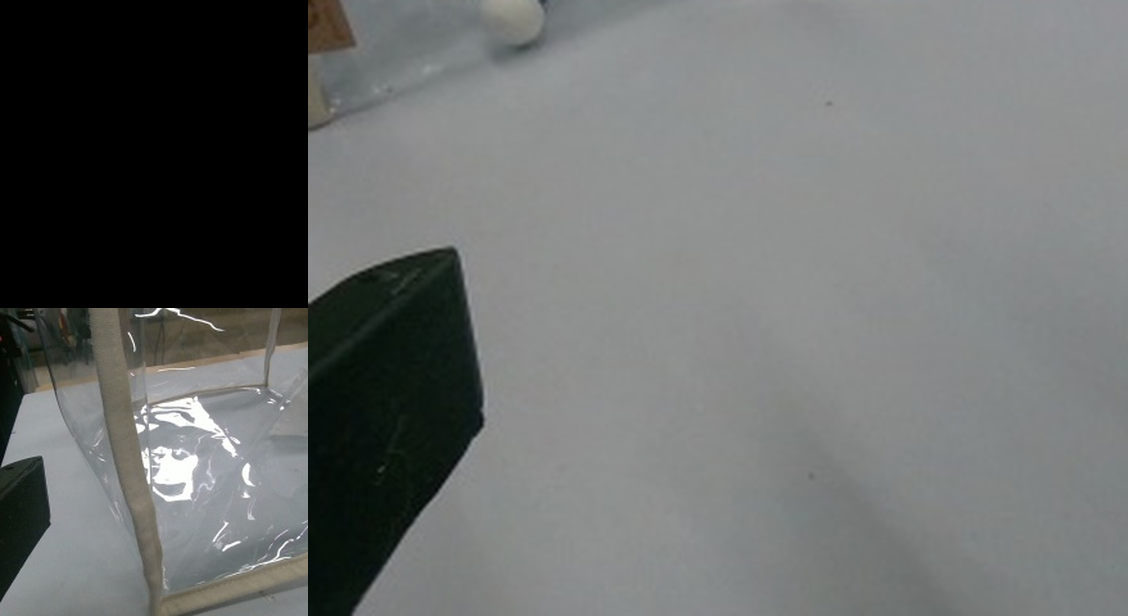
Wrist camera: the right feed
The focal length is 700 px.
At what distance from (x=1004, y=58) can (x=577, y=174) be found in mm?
173

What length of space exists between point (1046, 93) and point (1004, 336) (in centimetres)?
11.6

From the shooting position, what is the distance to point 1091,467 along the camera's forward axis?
0.545ft

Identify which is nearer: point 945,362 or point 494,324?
point 945,362

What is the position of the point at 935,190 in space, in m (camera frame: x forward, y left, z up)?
(0.227, -0.073, 0.040)

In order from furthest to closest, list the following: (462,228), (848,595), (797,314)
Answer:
(462,228) > (797,314) > (848,595)

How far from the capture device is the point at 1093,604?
148 mm

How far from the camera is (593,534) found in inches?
6.77

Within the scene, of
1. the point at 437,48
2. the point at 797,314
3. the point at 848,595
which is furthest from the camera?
the point at 437,48

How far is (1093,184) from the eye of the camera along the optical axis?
0.222 metres

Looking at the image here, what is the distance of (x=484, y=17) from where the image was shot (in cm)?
28.8

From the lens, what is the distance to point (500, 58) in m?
0.297

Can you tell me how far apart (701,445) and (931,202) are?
0.364 ft

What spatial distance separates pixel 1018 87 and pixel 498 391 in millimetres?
213

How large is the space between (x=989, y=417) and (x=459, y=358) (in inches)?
5.45

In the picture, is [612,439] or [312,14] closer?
[612,439]

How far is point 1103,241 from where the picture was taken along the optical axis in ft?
0.680

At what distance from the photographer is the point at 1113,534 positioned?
15.6cm

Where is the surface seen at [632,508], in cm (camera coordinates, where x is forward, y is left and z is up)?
(17.4, 2.1, -4.9)

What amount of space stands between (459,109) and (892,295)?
0.612 feet

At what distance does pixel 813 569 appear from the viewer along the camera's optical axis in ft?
0.527

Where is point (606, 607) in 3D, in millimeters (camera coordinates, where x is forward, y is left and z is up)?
(161, 25, -68)

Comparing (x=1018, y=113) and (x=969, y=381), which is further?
(x=1018, y=113)
